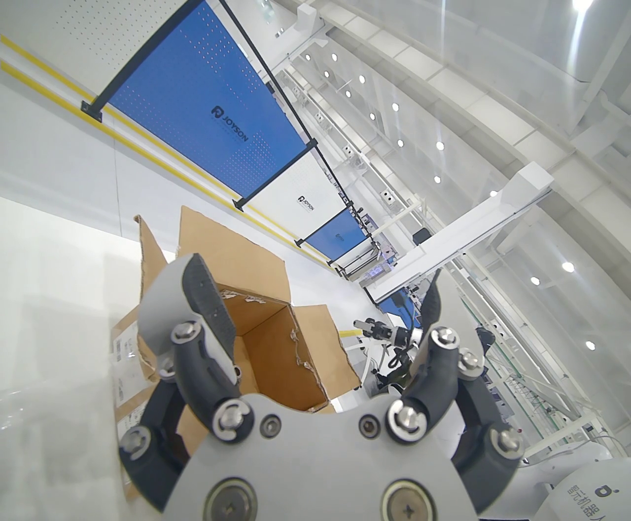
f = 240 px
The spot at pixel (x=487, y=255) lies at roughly 7.41 m from the camera.
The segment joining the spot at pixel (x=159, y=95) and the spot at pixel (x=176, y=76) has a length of 0.18 m.
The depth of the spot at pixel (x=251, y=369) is 0.57 m.
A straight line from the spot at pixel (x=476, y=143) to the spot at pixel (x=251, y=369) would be 8.73 m long.
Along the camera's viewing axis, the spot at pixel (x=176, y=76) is 1.58 m out.
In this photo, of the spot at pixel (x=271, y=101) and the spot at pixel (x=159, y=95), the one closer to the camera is the spot at pixel (x=159, y=95).
